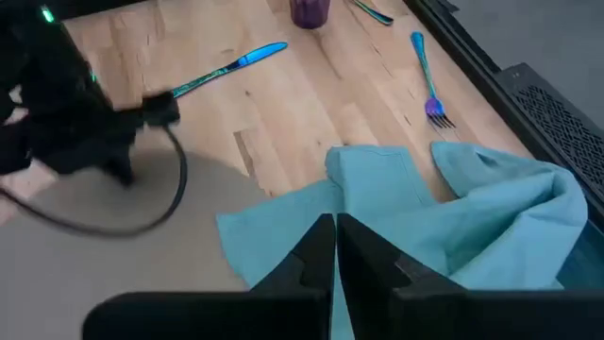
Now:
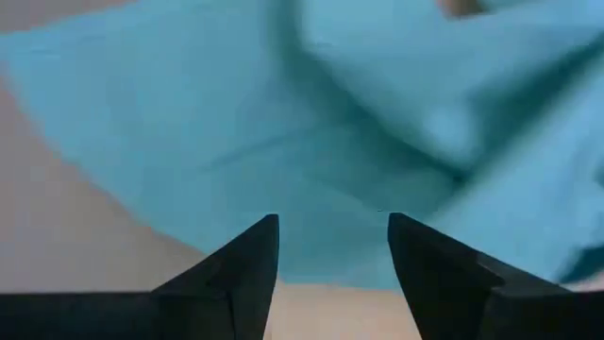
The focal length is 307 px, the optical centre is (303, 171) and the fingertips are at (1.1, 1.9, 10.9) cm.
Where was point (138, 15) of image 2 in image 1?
[275, 204]
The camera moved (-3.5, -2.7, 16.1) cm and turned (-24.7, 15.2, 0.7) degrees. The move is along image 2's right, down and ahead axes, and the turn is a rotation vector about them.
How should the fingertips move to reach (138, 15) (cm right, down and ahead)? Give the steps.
In image 1: (275, 204)
Lens distortion: small
Corrected for the turn = (275, 204) rotated by (24.7, -15.2, -0.7) degrees = (183, 66)
Disparity in y = 66 − 15 = 51 px
Pixels from centre = 66 − 171 = -105 px
Depth = (focal length × move down − pixels from centre × move ahead) / disparity = (307 × (-2.7) − (-105) × 16.1) / 51 = (-828.9 − (-1690.5)) / 51 = 861.6 / 51 = 16.9 cm
Right of the camera ≈ -9.2 cm
Down from the camera ≈ -8.7 cm
Offset = (right, down, depth) − fingertips = (-9.2, -8.7, 16.9) − (1.1, 1.9, 10.9) = (-10.3, -10.6, 6.0) cm
Would the fingertips close on that exact spot? no
